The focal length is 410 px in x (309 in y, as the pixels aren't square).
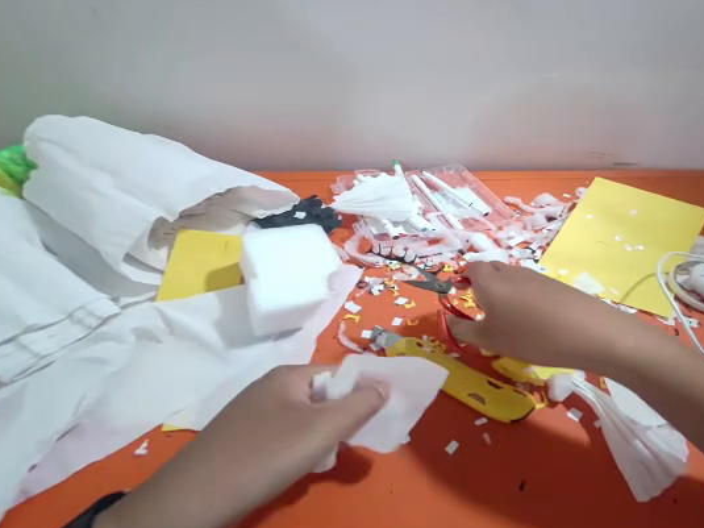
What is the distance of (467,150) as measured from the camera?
58.7 cm

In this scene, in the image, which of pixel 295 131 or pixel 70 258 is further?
pixel 295 131

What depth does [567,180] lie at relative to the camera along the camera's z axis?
24.93 inches

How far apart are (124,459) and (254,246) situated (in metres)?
0.21

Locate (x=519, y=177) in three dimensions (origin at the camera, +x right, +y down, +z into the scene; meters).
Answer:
(0.297, -0.204, 0.676)

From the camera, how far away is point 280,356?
386 millimetres

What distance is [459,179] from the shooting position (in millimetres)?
579

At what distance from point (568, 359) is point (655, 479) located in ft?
0.54

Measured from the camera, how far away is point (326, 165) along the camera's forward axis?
0.63 meters

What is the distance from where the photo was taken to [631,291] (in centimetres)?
39.9

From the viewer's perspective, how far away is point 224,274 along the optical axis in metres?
0.44

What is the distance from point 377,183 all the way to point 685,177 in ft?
1.67

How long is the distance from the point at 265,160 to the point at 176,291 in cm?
29.7

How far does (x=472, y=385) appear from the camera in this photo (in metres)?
0.34

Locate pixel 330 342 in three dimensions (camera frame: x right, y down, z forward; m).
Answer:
(-0.014, 0.088, 0.398)

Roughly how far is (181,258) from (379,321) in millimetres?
198

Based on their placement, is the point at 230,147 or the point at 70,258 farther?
the point at 230,147

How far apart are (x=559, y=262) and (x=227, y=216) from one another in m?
0.37

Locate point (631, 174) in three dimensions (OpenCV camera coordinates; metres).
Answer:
(0.455, -0.190, 0.577)

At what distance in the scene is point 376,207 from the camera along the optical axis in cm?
49.5
